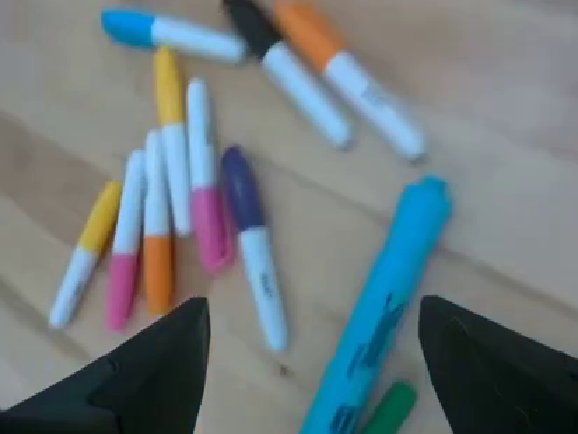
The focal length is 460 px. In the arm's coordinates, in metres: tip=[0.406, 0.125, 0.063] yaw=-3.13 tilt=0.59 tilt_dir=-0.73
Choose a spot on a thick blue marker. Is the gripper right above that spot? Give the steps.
Thick blue marker: at (370, 331)
Going straight down, the gripper lands at: (372, 289)
Gap right in the image ≈ 0.000 m
Gap up in the image ≈ -0.015 m
Image right, in the arm's axes = (cos(yaw), sin(yaw)) = (cos(-3.13), sin(-3.13)) = (-1.000, -0.012)
Image up, in the arm's axes = (-sin(yaw), cos(yaw)) = (0.012, -1.000)
Move = gap right × image right + gap up × image up = 0.000 × (-1.000, -0.012) + (-0.015) × (0.012, -1.000) = (0.000, 0.015) m
New position = tip + move = (0.406, 0.125) + (0.000, 0.015) = (0.406, 0.140) m
Distance to move = √(0.000² + 0.015²) = 0.015 m
Lined up (within 0.02 m)? 0.015 < 0.02, so yes
